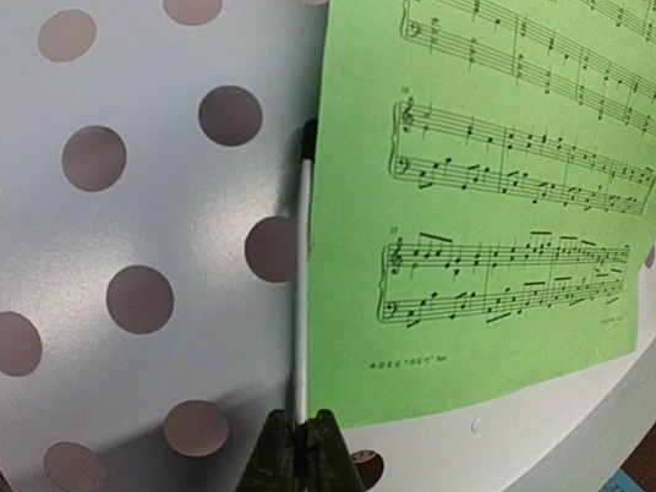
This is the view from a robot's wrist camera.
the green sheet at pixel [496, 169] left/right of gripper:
Right.
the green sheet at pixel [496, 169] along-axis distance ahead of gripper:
6 cm.
